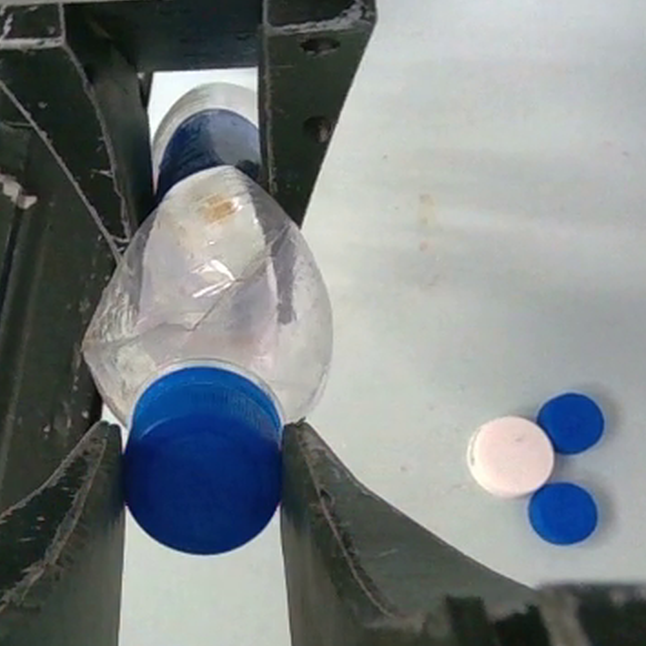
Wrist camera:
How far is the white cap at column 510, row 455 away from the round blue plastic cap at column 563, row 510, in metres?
0.035 metres.
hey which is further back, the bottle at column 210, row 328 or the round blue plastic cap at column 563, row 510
The round blue plastic cap.
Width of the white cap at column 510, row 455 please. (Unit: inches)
1.6 inches.
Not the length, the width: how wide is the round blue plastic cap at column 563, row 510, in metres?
0.032 metres.
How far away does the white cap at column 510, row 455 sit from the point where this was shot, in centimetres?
38.7 centimetres.
